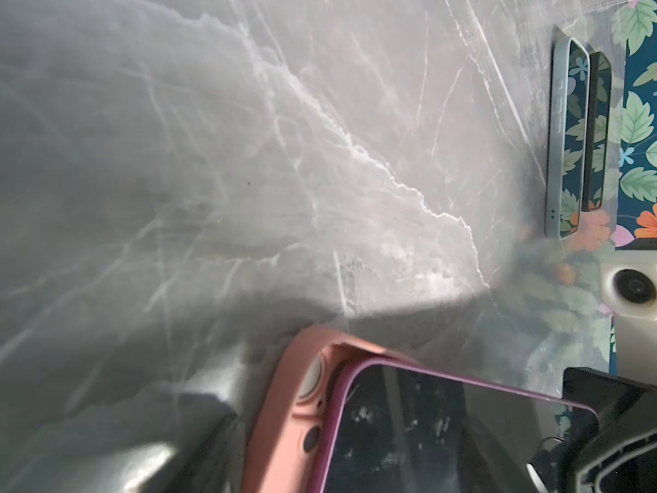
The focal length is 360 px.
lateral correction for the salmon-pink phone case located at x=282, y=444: left
